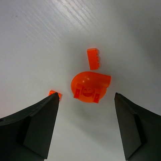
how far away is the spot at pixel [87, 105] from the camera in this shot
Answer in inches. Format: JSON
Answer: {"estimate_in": 7.4}
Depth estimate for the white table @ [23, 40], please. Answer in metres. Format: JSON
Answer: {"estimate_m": 0.159}
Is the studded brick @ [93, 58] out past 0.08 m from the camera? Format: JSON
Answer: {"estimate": true}
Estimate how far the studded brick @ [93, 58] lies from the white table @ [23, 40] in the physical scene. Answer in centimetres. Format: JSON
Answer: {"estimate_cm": 8.4}
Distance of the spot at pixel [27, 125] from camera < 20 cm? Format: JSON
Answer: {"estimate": true}
